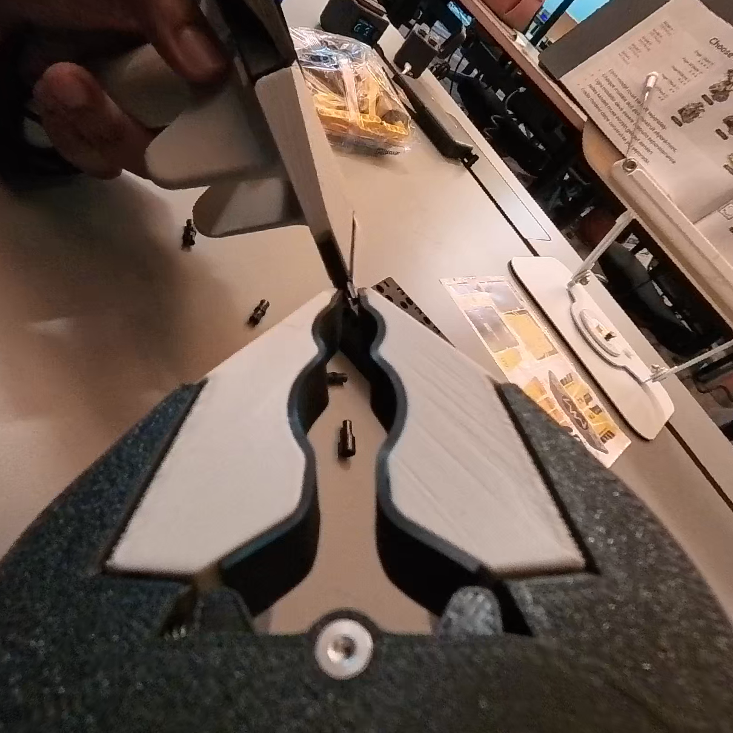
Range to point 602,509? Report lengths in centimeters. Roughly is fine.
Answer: About 7 centimeters.
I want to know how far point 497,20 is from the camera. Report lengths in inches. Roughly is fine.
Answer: About 72 inches.
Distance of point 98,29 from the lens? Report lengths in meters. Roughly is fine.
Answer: About 0.17 meters.
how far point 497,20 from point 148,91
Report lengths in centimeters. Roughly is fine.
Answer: About 217 centimeters.
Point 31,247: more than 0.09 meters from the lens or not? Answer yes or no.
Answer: Yes.
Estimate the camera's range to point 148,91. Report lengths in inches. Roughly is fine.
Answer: About 7 inches.
